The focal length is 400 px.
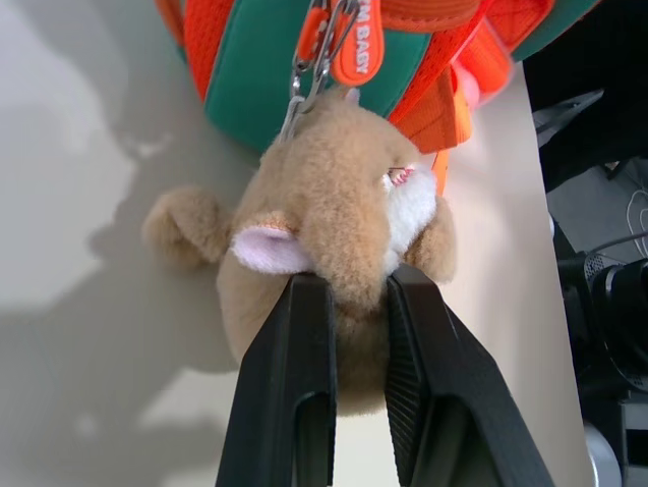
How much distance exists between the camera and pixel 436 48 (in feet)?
0.459

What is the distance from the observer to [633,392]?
29.4 cm

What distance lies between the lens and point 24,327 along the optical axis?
0.399 feet

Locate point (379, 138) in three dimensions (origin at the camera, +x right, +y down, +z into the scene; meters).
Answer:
(0.014, -0.027, 0.103)

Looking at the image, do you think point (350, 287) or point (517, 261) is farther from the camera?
point (517, 261)

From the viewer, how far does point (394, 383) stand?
7.6 cm

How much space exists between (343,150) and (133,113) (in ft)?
0.368

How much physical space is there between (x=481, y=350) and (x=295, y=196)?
1.97 inches

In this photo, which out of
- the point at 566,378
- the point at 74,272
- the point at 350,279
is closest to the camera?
the point at 350,279

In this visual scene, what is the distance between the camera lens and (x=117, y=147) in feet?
0.509

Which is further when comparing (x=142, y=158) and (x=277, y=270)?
(x=142, y=158)

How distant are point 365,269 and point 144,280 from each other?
3.60 inches

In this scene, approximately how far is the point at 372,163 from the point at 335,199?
16 millimetres

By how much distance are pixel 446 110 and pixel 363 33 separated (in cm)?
9.2

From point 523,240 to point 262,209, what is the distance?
212 mm

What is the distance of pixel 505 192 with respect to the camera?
0.863 feet

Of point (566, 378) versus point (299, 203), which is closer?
point (299, 203)

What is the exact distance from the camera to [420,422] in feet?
0.204

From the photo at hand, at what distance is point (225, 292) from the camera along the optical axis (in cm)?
10.5

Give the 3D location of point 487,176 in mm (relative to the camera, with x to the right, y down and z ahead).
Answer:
(106, -43, 259)

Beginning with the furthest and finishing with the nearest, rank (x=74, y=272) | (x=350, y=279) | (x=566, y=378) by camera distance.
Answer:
(x=566, y=378)
(x=74, y=272)
(x=350, y=279)

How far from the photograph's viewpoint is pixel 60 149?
14.6 centimetres

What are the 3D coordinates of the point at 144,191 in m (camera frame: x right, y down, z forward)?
(-0.068, -0.020, 0.152)
